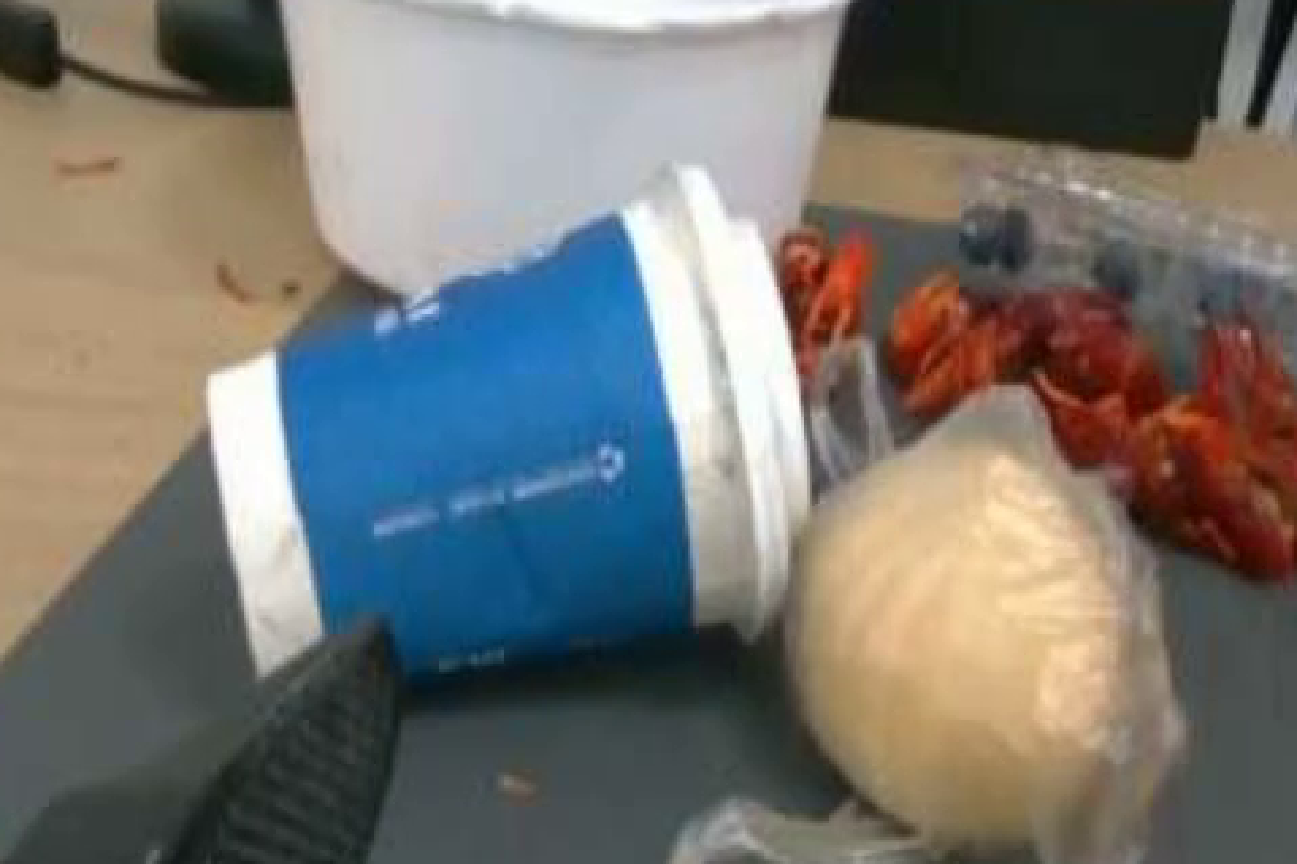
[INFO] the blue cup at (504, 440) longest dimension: 126 mm.
